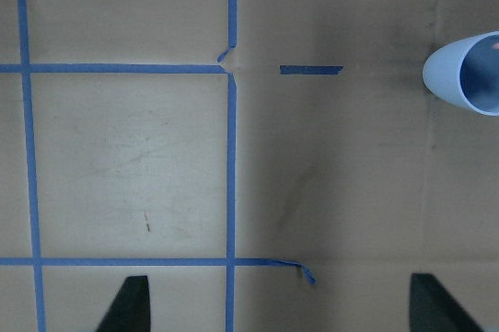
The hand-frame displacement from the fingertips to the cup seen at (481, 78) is 10 in to the right, 3 in up and 13 in forward.
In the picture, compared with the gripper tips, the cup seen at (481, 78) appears higher.
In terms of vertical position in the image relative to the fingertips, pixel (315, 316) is further down.
